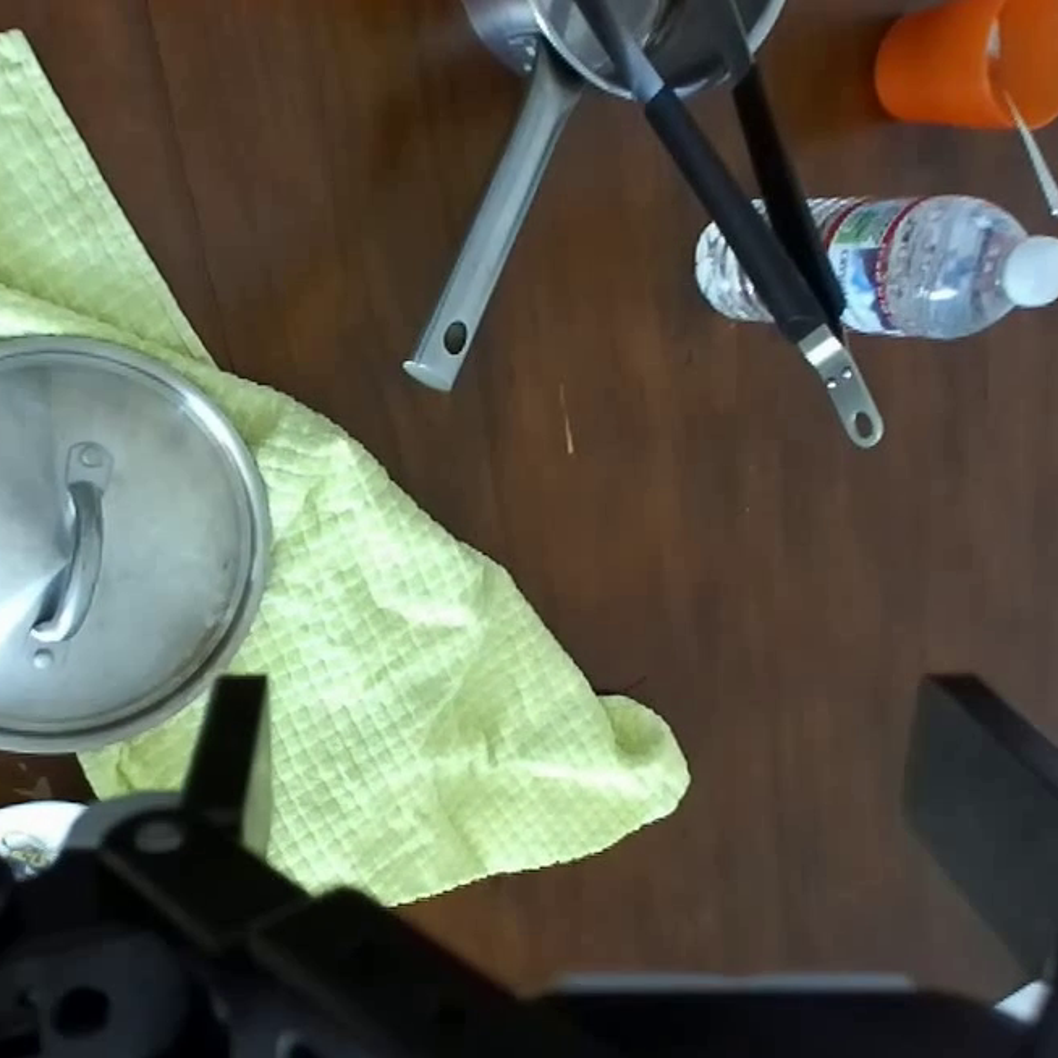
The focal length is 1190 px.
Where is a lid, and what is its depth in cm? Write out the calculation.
Pixel: (47, 539)
Edge pixels: (2, 746), (99, 341)
Apparent size = sqrt((99 - 2)^2 + (746 - 341)^2) = 416 px
Real size: about 18.9 cm
Depth = focal length * real size / apparent size = 1190 * 18.9 / 416 = 54.1 cm
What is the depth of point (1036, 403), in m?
0.805
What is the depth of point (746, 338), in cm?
68.7
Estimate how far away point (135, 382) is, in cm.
51.9
